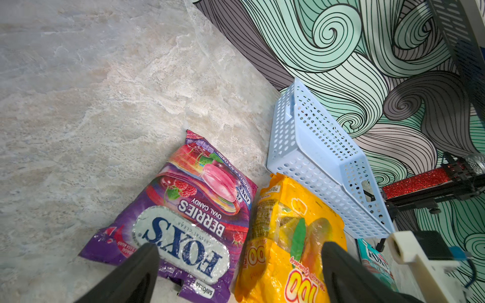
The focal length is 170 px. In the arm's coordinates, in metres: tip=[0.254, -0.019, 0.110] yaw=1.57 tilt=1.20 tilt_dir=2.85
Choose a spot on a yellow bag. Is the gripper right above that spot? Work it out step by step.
Yellow bag: at (295, 223)
Going straight down, the gripper lands at: (182, 263)
Error right in the picture ≈ 0.146 m
Error up in the picture ≈ 0.051 m
Picture right, in the arm's axes = (cos(yaw), sin(yaw)) = (cos(1.57), sin(1.57)) = (0.001, 1.000)
Picture up, in the arm's axes = (-sin(yaw), cos(yaw)) = (-1.000, 0.001)
Move = error right × picture right + error up × picture up = 0.146 × (0.001, 1.000) + 0.051 × (-1.000, 0.001) = (-0.051, 0.146) m
Target = tip + move = (0.254, -0.019) + (-0.051, 0.146) = (0.203, 0.127) m
Length of the move = √((-0.051)² + 0.146²) = 0.155 m
Lined up (within 0.02 m)? 0.155 ≥ 0.02, so no
